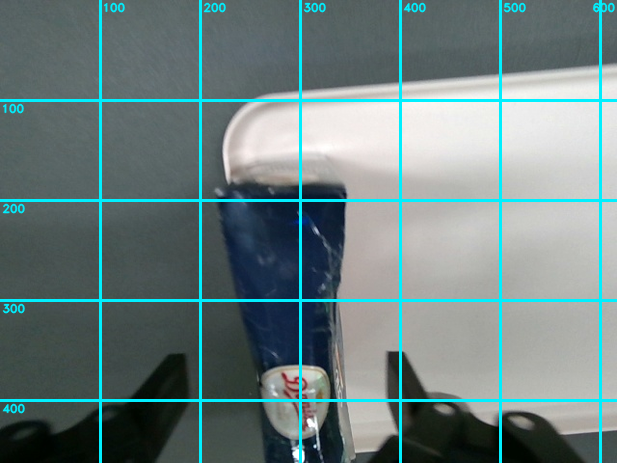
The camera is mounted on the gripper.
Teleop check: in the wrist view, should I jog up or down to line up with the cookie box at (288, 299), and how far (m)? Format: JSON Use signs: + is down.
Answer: {"down_m": -0.031}
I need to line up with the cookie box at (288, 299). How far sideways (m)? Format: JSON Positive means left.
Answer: {"left_m": -0.003}
